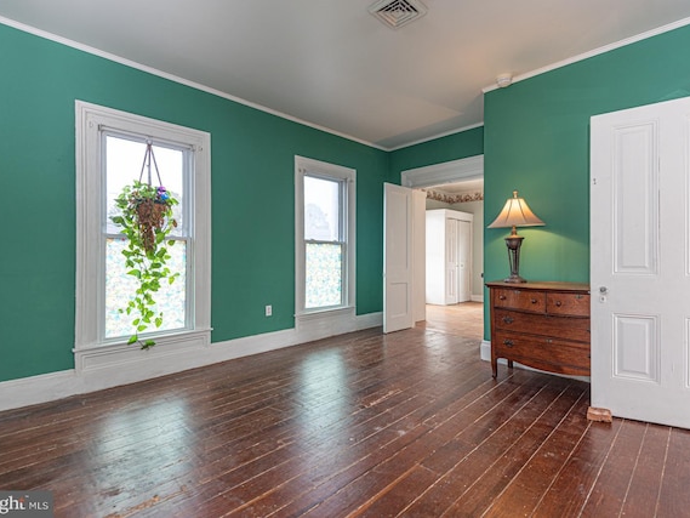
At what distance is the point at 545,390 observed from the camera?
2.89 metres

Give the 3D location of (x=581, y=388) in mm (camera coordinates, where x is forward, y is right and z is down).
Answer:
(2908, 1925, 1055)

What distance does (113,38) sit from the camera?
9.51 feet

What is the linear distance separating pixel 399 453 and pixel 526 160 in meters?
2.84

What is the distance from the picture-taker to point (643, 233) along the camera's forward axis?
2281 mm

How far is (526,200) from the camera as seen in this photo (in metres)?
3.41

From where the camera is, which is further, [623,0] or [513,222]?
[513,222]

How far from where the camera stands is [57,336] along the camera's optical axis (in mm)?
2904

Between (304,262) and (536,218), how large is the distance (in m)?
2.67

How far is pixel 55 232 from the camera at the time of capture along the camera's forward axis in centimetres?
289

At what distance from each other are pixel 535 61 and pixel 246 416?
3681 mm

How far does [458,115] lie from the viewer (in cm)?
435

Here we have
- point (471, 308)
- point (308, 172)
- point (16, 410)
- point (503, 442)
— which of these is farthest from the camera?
point (471, 308)

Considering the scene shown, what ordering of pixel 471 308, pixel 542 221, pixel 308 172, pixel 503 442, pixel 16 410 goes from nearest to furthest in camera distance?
pixel 503 442, pixel 16 410, pixel 542 221, pixel 308 172, pixel 471 308

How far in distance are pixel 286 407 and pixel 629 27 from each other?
12.4ft

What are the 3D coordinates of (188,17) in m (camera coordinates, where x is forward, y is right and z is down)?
(2.64, -1.10, -1.71)

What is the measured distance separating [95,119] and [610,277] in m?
4.06

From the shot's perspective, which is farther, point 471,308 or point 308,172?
point 471,308

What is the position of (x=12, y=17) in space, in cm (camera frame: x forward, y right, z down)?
(268, -235, -171)

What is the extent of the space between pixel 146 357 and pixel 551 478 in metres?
3.19

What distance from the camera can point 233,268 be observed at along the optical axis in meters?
3.96

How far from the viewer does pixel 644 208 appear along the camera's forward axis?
2.28m
